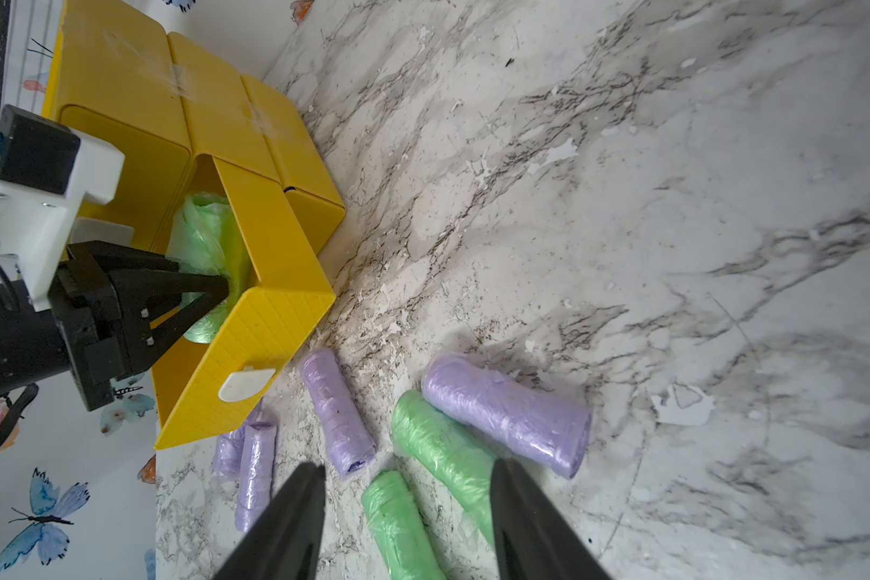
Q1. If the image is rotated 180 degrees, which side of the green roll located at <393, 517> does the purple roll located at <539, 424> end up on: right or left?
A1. Left.

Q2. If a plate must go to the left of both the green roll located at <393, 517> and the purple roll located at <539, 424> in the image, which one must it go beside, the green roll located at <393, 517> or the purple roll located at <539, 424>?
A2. The green roll.

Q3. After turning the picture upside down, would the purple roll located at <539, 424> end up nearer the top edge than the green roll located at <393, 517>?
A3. No.

